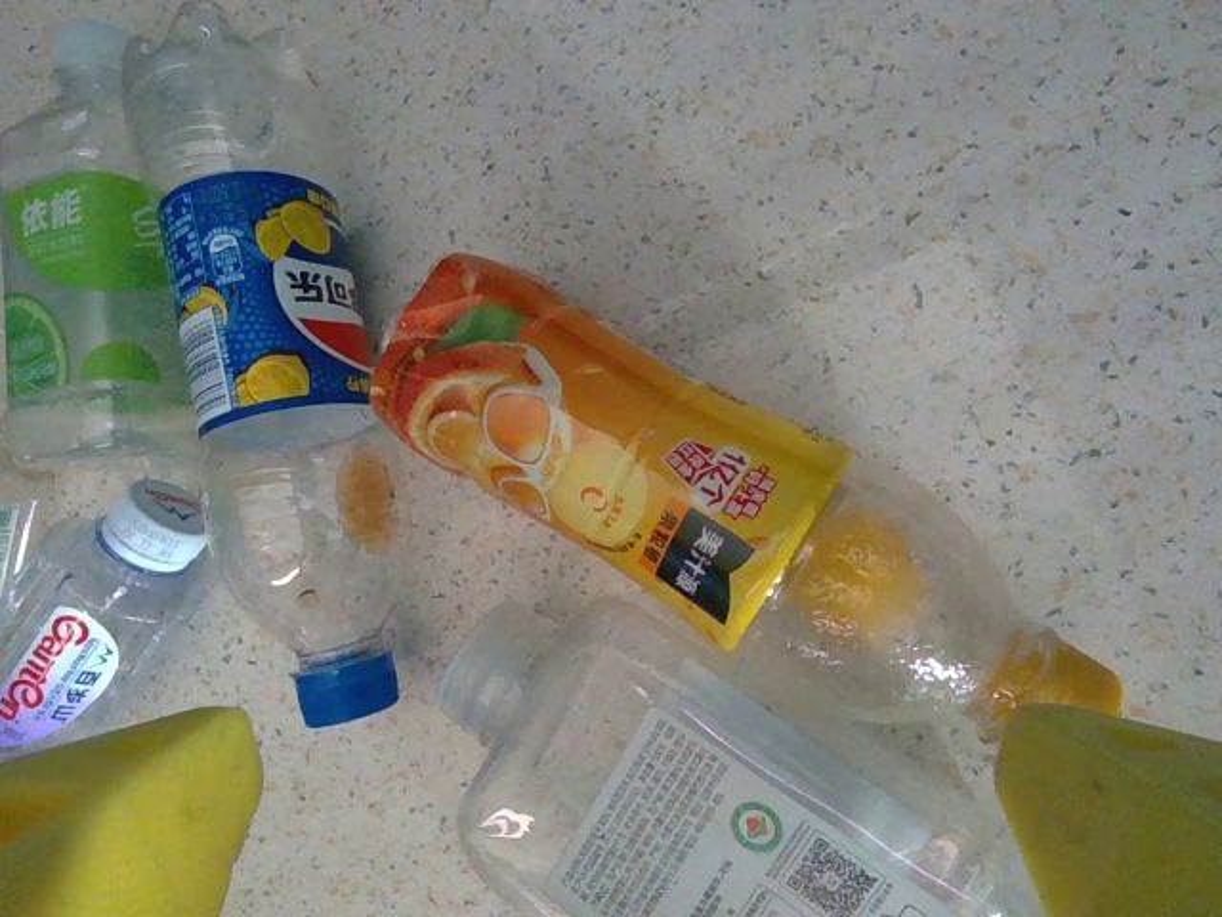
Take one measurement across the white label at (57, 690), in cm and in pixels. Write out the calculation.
Actual span ≈ 2.7 cm
Edges: (19, 662), (85, 710)
Apparent span = √((85 - 19)² + (710 - 662)²) = 82 px
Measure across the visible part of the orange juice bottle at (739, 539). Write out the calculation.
Actual span ≈ 5.6 cm
Edges: (683, 617), (814, 436)
Apparent span = √((814 - 683)² + (617 - 436)²) = 223 px
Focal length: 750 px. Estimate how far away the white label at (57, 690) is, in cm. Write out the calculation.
Distance = focal length × actual span / apparent span = 750 × 2.7 / 82 = 24.7 cm
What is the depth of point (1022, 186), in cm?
21.5
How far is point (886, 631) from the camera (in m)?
0.17
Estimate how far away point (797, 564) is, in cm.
17.1
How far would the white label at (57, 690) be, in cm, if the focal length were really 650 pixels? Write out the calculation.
Distance = focal length × actual span / apparent span = 650 × 2.7 / 82 = 21.4 cm
